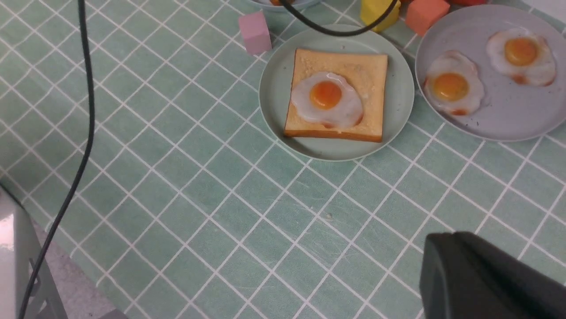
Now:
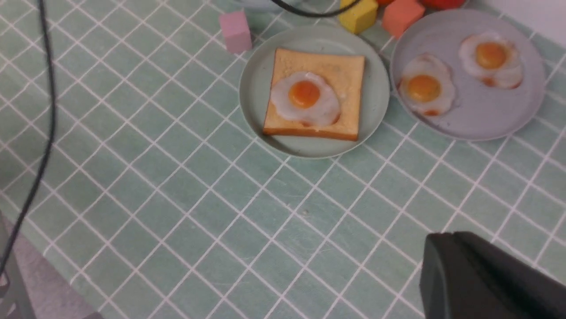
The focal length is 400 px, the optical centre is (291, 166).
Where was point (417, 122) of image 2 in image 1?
[444, 122]
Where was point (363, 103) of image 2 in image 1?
[387, 103]
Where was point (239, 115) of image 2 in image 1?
[259, 117]
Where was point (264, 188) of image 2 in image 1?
[286, 190]
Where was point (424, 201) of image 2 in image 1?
[453, 204]
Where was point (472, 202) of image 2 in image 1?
[504, 205]
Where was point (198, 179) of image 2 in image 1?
[220, 182]
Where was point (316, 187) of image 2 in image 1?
[340, 189]
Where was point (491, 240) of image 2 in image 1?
[523, 245]
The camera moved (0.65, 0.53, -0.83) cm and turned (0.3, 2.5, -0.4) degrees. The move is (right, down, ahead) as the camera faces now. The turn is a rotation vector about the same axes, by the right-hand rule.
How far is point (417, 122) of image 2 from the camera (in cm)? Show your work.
In image 1: (444, 122)
Lens distortion: small
Corrected for the turn = (444, 122) rotated by (-0.3, -2.5, 0.4) degrees = (425, 126)
Shift in x = 425 - 417 = 8 px, too small to triangulate
Depth ≈ 50.0 cm
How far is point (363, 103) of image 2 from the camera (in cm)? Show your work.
In image 1: (387, 103)
Lens distortion: small
Corrected for the turn = (387, 103) rotated by (-0.3, -2.5, 0.4) degrees = (369, 106)
Shift in x = 369 - 363 = 6 px, too small to triangulate
Depth ≈ 50.8 cm
